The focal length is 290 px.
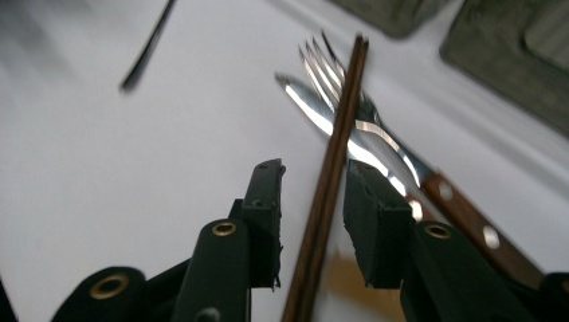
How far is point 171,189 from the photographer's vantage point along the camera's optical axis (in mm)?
165

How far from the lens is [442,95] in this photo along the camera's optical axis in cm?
17.2

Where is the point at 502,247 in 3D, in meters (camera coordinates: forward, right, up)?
(0.127, 0.096, -0.038)

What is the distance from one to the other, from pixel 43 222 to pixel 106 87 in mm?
96

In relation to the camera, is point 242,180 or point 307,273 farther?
point 242,180

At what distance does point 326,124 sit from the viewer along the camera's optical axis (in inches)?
6.72

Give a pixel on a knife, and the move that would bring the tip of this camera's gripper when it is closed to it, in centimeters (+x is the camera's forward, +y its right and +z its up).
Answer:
(375, 144), offset (5.1, 4.2, 1.6)

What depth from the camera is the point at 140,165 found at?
175 mm

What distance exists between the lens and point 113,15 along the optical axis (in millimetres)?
240

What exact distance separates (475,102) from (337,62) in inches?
3.34

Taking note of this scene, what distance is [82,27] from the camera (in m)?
0.239

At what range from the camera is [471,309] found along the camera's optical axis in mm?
46

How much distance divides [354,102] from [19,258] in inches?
8.11

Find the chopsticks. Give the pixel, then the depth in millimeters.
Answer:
[336, 146], 162 millimeters

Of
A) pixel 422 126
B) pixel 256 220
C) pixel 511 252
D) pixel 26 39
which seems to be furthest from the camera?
pixel 26 39

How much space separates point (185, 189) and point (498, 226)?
0.161 m

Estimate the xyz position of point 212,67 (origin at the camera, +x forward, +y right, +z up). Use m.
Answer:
(0.201, -0.049, 0.064)

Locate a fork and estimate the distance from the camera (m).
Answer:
[320,63], 0.191 m

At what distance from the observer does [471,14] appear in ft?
0.485

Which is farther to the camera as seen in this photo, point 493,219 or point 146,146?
point 146,146
